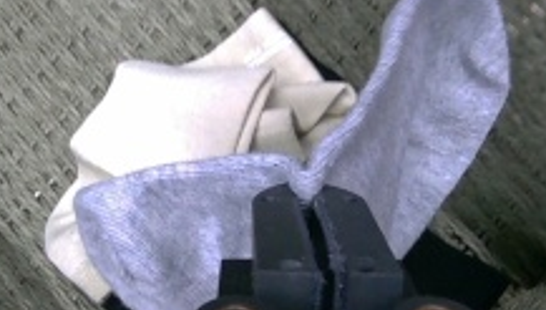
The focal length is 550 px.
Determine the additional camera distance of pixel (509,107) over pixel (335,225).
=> ~14.1 centimetres.
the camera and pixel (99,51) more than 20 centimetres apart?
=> Yes.
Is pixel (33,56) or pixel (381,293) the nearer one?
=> Pixel (381,293).
